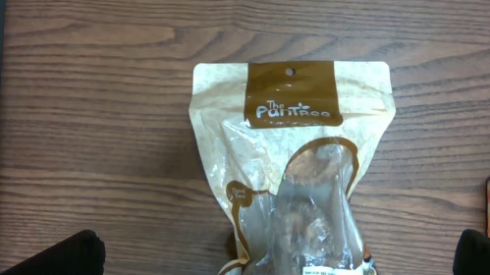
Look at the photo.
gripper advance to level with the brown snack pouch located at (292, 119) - 0.138 metres
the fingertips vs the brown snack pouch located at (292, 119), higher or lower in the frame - lower
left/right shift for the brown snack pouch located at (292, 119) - 0.015 metres to the right
